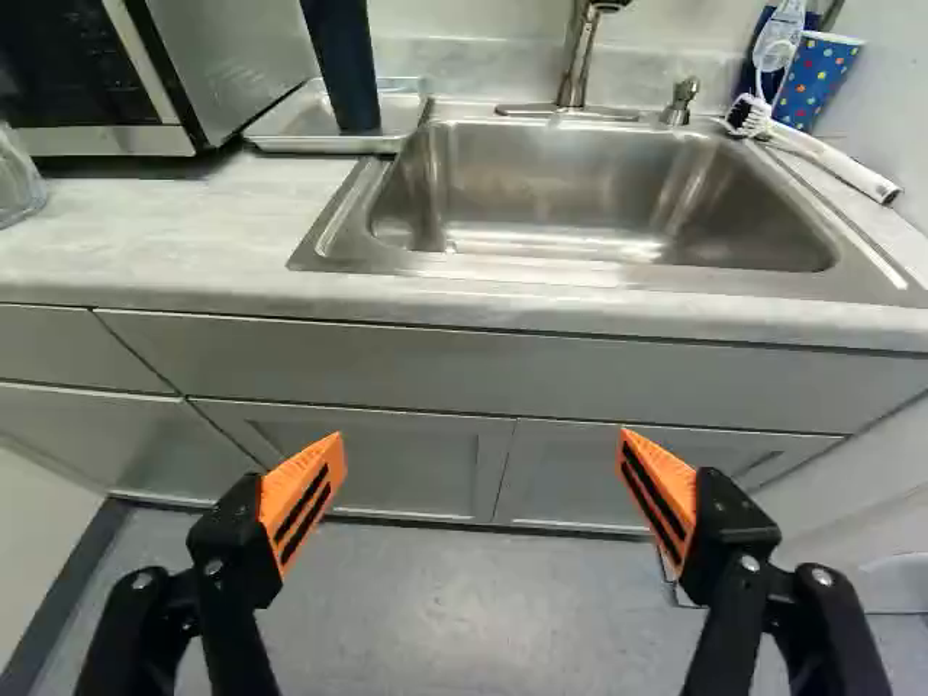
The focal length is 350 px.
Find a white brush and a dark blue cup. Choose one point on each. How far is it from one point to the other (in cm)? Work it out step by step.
White brush: pixel (835, 158), depth ≈ 48.7 cm
Dark blue cup: pixel (344, 65), depth ≈ 47.6 cm
Offset in the image plane ≈ 71.9 cm
Depth offset = 48.7 - 47.6 = 1.1 cm
Straight-line distance = sqrt(offset in the image plane^2 + depth offset^2) = sqrt(71.9^2 + 1.1^2) = 71.9 cm
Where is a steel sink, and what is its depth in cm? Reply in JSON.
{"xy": [609, 197], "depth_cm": 67.4}
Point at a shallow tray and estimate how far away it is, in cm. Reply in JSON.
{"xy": [276, 123], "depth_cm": 51.0}
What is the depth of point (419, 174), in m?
0.580
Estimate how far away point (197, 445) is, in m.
0.579
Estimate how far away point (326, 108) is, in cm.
58.4
